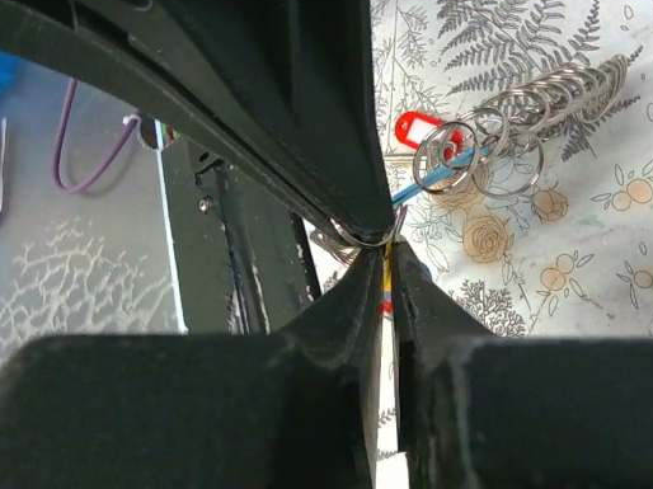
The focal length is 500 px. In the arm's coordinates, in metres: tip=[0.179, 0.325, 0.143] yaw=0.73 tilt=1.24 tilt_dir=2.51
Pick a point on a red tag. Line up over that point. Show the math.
Red tag: at (418, 125)
Going straight down, the gripper lands at: (388, 251)
Error right in the picture ≈ -0.056 m (as if seen from straight overhead; perspective puts the point's pixel right of the landing spot)
Error up in the picture ≈ 0.107 m
Picture right, in the arm's axes = (cos(yaw), sin(yaw)) = (cos(0.73), sin(0.73)) = (0.745, 0.667)
Picture up, in the arm's axes = (-sin(yaw), cos(yaw)) = (-0.667, 0.745)
Move = error right * picture right + error up * picture up = -0.056 * (0.745, 0.667) + 0.107 * (-0.667, 0.745) = (-0.113, 0.042) m
Target = tip + move = (0.179, 0.325) + (-0.113, 0.042) = (0.066, 0.367) m
Length of the move = sqrt((-0.113)^2 + 0.042^2) = 0.121 m
Lined up before moving (within 0.02 m)? 0.121 >= 0.02, so no
